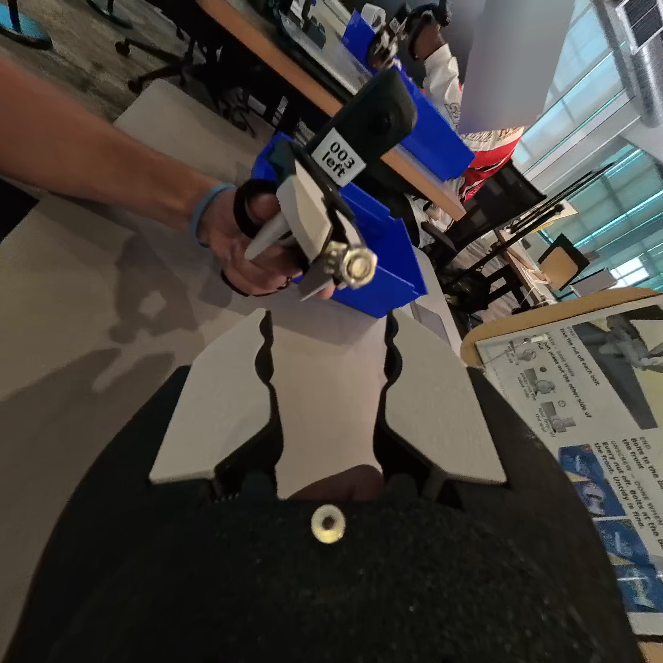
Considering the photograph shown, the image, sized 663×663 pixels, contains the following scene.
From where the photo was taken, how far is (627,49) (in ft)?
11.510

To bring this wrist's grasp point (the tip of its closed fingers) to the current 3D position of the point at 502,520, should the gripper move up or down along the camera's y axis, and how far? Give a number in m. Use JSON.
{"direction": "down", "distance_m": 0.046}

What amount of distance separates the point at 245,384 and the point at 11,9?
238.6 cm

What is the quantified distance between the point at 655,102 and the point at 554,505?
6632 mm

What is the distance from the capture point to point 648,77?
142.93 inches

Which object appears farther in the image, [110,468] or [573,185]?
[573,185]

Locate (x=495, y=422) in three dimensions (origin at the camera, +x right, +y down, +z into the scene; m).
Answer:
(0.043, 0.024, 0.073)

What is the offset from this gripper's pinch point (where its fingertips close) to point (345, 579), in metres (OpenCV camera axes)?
(0.003, 0.048, -0.100)

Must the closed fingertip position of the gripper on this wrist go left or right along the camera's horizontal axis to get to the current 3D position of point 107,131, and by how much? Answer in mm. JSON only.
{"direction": "left", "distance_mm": 212}

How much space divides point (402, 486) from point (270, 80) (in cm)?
91.4

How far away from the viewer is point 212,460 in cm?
6.3

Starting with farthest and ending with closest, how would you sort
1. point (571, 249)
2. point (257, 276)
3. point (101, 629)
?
point (571, 249), point (257, 276), point (101, 629)

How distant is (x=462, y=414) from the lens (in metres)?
0.075

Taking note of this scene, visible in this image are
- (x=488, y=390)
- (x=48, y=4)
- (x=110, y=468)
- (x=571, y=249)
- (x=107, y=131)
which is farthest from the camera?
(x=571, y=249)

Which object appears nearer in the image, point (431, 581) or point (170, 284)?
point (431, 581)

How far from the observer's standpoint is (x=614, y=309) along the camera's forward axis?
334mm

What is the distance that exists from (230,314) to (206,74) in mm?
2084

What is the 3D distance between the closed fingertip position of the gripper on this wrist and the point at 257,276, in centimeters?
11.0

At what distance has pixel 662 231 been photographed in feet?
16.195

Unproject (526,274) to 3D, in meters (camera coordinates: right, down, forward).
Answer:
(1.623, -0.473, 2.316)

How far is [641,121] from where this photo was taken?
4.308 metres

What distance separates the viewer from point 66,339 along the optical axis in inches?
8.96

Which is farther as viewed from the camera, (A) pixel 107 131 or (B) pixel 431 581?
(A) pixel 107 131

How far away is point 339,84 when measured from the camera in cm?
56.7

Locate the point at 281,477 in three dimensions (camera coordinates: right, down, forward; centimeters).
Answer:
(-4.9, 14.3, 27.3)

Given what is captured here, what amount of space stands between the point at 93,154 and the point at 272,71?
1.539 ft

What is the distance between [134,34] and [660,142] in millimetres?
6583
